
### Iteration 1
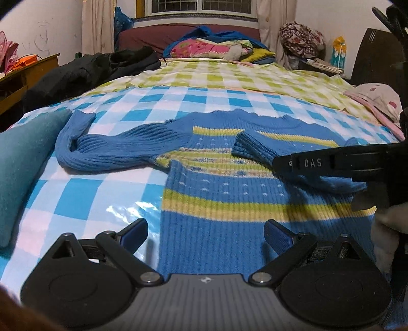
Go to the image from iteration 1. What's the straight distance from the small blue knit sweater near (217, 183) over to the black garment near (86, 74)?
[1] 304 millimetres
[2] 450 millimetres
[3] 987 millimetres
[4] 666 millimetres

4

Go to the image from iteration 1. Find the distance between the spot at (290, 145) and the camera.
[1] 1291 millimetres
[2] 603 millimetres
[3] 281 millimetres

3


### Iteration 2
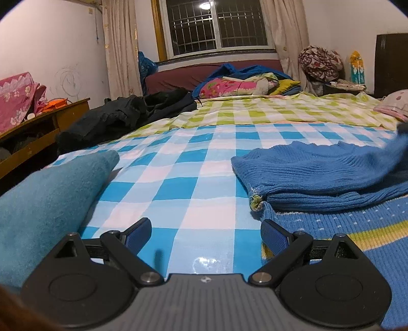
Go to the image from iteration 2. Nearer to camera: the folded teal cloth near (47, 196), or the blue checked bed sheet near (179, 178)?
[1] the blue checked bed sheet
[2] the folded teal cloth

2

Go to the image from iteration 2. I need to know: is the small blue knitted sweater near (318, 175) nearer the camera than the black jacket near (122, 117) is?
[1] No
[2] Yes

2

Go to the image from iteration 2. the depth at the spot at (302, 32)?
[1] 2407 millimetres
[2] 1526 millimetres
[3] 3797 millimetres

2

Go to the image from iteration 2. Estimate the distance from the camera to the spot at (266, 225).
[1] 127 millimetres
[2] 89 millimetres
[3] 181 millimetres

1

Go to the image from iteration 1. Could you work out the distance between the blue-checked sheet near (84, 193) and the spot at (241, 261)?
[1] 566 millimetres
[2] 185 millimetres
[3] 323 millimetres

2

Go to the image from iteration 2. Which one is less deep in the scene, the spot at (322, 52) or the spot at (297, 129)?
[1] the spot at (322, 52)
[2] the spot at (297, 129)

2

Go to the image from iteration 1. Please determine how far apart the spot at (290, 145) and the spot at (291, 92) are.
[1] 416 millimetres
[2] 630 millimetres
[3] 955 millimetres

1

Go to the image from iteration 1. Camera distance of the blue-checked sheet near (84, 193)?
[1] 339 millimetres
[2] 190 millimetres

2

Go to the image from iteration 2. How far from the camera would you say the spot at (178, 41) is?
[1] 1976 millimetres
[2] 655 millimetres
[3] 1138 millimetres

1

